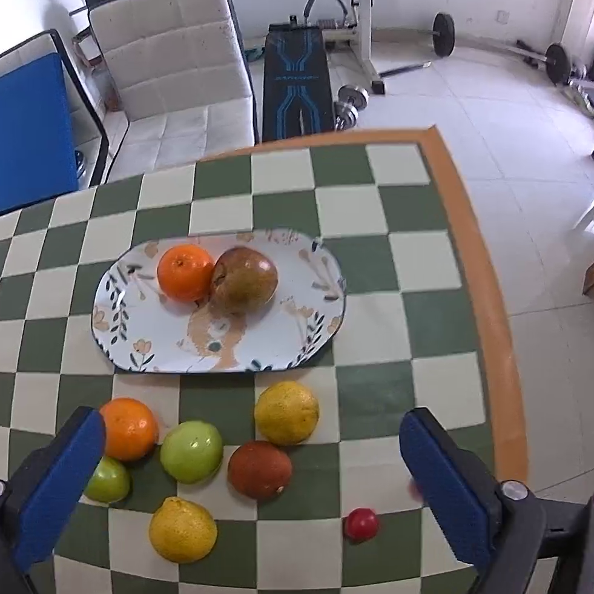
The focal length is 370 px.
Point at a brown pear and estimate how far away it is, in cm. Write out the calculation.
Position in the image: (243, 280)
Opposite edges: (233, 315), (254, 249)
Size in pixels = √((254 - 233)² + (315 - 249)²) = 69 px
Real size ≈ 6.6 cm
Depth = focal length · real size / size in pixels = 370 · 6.6 / 69 = 35.4 cm
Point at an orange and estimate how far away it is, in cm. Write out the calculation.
Position in the image: (184, 273)
Opposite edges: (178, 302), (190, 243)
Size in pixels = √((190 - 178)² + (302 - 243)²) = 60 px
Real size ≈ 6.3 cm
Depth = focal length · real size / size in pixels = 370 · 6.3 / 60 = 38.9 cm
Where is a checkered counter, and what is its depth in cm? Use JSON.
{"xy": [430, 330], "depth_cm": 35.9}
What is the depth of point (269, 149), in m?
0.495
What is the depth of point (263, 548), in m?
0.302
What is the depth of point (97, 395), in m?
0.391
